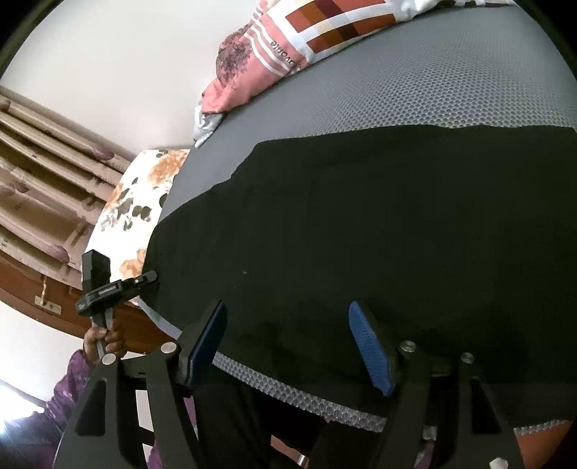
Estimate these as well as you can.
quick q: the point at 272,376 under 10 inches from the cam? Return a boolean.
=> True
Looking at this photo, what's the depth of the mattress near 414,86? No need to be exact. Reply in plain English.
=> From where the picture was taken, the mattress near 414,86 is about 6 inches away.
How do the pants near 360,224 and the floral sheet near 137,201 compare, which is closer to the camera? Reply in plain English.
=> Depth-wise, of the pants near 360,224 and the floral sheet near 137,201, the nearer is the pants.
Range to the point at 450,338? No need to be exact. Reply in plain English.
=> Seen from the camera, the point at 450,338 lies at a depth of 3 inches.
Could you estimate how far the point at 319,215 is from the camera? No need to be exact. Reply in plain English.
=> From where the picture was taken, the point at 319,215 is about 7 inches away.
